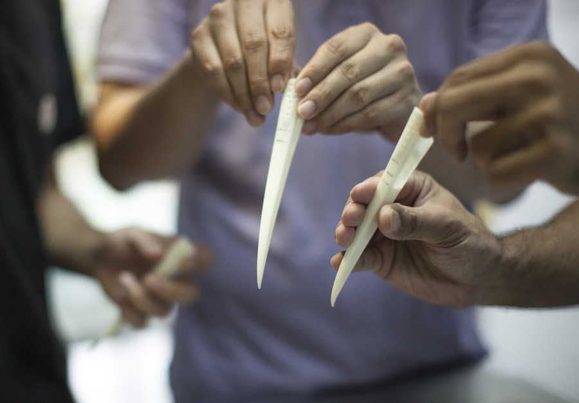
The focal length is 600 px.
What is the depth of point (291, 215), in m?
0.660
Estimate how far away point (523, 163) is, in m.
0.396
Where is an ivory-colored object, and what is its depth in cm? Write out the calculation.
Position in the image: (278, 171)
Endpoints: (257, 285), (294, 78)
Size in the image = sqrt((294 - 257)^2 + (285 - 78)^2) = 210 px
Real size ≈ 15.5 cm
Depth = focal length * real size / size in the image = 600 * 15.5 / 210 = 44.3 cm
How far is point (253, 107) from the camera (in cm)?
46.7
